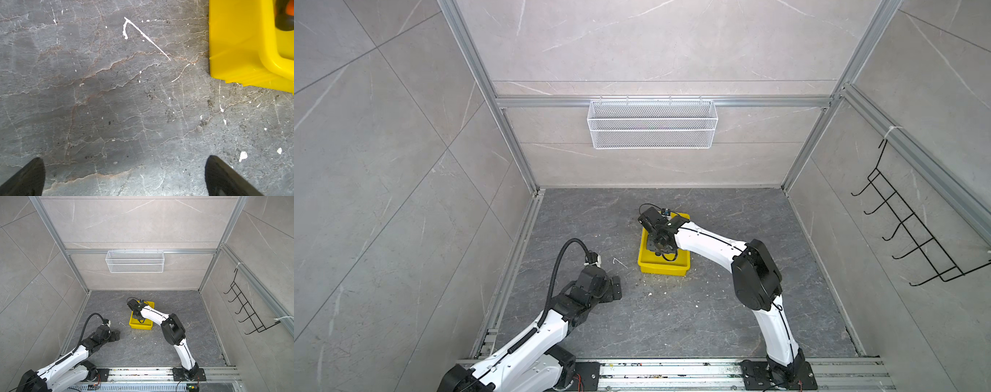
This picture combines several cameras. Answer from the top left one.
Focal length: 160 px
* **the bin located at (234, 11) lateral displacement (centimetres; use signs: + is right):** 11.3
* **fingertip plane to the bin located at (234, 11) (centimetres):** 11.4
